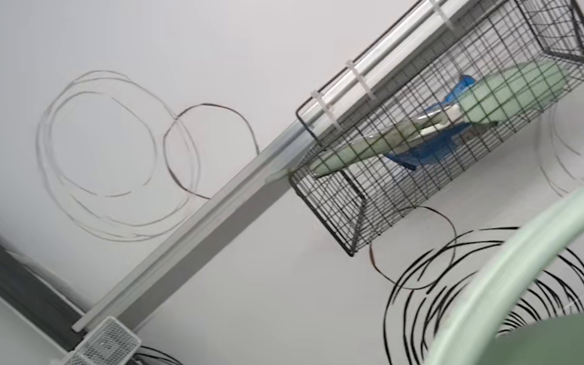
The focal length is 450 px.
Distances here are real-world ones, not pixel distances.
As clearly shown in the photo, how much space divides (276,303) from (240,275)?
62 millimetres

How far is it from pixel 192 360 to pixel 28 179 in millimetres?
311

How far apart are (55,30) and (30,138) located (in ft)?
0.433

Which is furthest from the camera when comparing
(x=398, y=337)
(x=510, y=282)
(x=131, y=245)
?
(x=131, y=245)

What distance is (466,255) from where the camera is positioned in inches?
22.57

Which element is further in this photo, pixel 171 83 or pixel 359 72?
pixel 171 83

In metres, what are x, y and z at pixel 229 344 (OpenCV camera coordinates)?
(-0.082, 0.226, 0.700)

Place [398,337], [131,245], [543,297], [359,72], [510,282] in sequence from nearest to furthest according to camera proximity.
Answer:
[510,282] < [359,72] < [543,297] < [398,337] < [131,245]

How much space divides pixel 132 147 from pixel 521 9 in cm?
48.8

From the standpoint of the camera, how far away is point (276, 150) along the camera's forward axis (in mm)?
549

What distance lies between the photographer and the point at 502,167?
529 mm

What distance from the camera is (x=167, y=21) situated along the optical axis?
0.576 metres

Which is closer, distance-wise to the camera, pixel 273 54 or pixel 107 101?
pixel 273 54

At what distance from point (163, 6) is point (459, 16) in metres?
0.332

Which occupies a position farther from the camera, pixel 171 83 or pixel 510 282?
pixel 171 83

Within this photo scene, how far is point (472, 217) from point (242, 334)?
1.221 feet

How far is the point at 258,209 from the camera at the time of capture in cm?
62.5

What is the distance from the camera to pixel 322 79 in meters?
0.550

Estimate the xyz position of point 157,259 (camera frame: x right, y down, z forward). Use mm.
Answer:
(-157, 93, 626)

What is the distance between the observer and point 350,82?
0.505 m

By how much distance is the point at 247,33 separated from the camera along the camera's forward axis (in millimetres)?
557

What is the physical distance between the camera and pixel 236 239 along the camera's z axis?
2.119 ft

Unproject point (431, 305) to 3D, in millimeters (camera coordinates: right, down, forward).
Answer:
(199, 165, 604)
